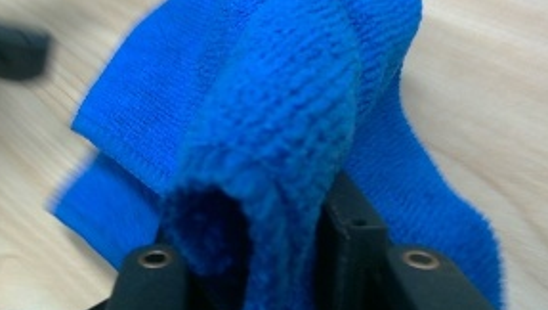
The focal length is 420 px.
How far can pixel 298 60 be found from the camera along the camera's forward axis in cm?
8.5

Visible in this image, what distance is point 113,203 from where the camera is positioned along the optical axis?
0.14m

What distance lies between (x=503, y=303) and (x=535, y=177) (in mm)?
46

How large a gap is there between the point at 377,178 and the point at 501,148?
0.05m

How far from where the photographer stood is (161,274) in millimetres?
65

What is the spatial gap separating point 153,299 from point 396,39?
0.09 m

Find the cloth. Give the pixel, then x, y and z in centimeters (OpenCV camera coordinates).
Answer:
[281,129], at (0.1, -0.5, 7.6)

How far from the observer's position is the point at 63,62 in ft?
0.70

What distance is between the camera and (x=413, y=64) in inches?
6.74

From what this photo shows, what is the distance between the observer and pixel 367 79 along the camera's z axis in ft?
0.34

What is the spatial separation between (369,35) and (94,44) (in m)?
0.17

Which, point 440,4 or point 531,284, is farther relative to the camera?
point 440,4

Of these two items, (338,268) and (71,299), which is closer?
(338,268)

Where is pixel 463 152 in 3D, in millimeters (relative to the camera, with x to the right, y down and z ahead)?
(63, -1, 147)

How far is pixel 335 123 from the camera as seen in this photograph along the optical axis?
8.2cm

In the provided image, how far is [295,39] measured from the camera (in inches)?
3.51

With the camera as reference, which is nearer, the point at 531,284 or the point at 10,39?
the point at 531,284

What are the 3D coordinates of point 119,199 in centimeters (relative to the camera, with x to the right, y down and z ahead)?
(-5.4, 1.6, 14.0)
